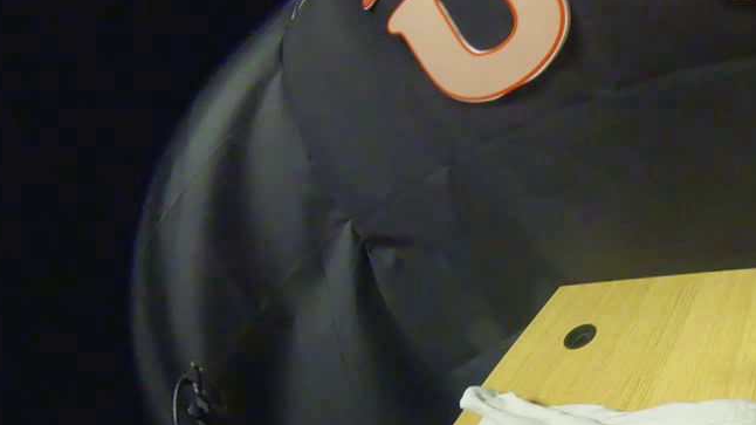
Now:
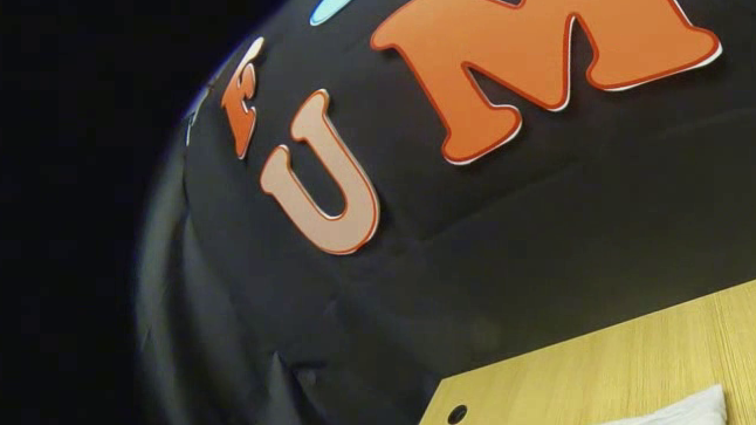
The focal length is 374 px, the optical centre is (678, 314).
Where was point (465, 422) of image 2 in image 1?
[591, 348]
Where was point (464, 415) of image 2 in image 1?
[590, 338]
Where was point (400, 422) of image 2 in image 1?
[491, 332]
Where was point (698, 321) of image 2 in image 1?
out of view
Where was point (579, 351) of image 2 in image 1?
out of view
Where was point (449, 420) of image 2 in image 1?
[567, 342]
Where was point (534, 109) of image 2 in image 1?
out of view
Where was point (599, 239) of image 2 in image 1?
out of view
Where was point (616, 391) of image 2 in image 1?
out of view
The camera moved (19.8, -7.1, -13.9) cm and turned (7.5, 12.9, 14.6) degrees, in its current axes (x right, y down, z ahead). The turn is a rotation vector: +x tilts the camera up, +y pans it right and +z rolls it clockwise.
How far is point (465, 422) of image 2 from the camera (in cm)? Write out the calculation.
Match in image 1: (591, 348)
Lens distortion: too large to triangulate
Depth ≈ 60.2 cm
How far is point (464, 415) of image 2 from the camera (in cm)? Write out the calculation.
Match in image 1: (590, 338)
Lens distortion: too large to triangulate
Depth ≈ 62.3 cm
